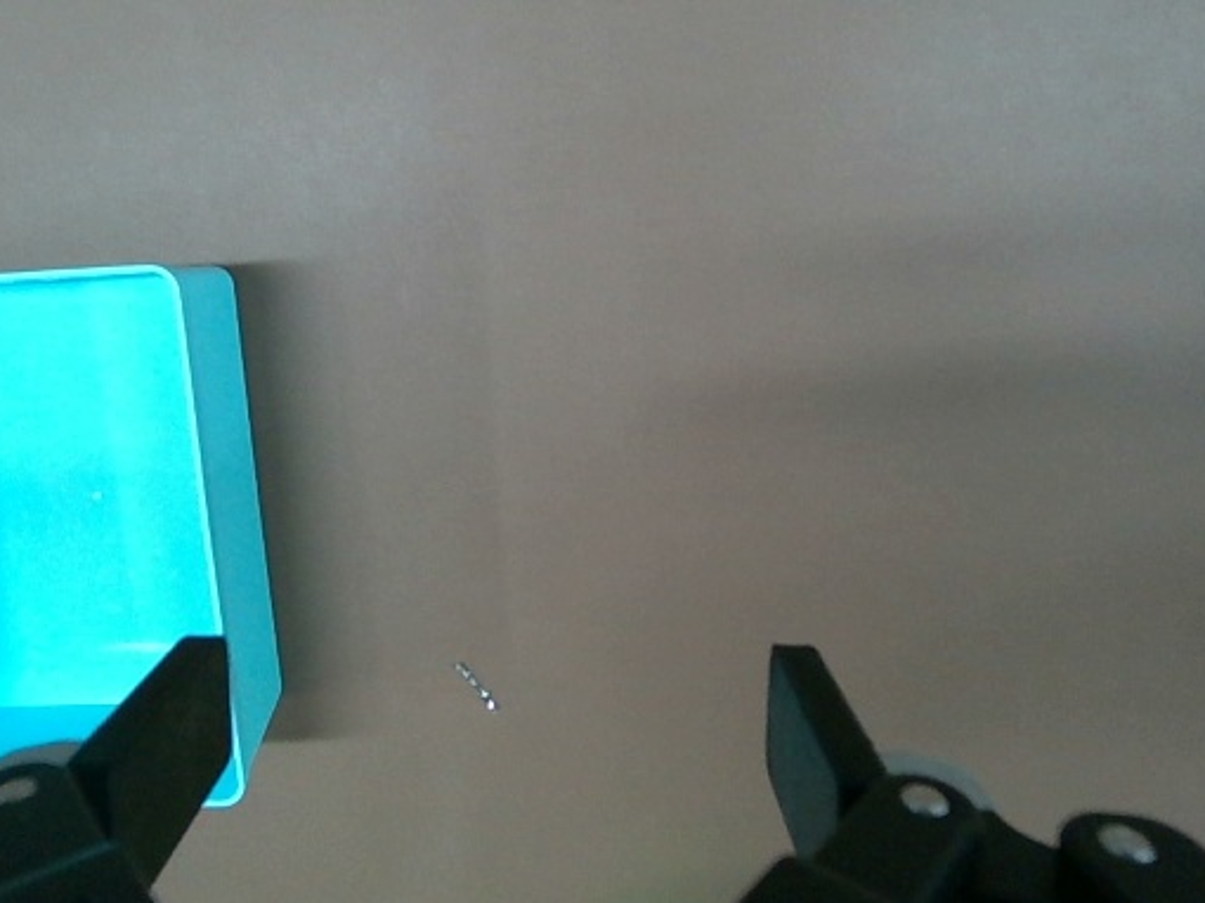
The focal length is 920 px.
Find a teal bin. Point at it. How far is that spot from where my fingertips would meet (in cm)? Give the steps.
Where the fingertips would meet: pixel (500, 697), depth ≈ 16.4 cm
Teal bin: pixel (27, 511), depth ≈ 62.2 cm
Ahead = object depth - fingertip depth = 62.2 - 16.4 = 45.8 cm
Right of the fingertips ≈ -35.3 cm
Down from the fingertips ≈ 4.8 cm
Total distance = √(ahead² + right² + down²) = √(45.8² + (-35.3)² + 4.8²) = 58.0 cm
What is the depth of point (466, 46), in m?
0.557
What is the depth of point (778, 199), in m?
0.568
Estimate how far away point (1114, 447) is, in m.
0.590
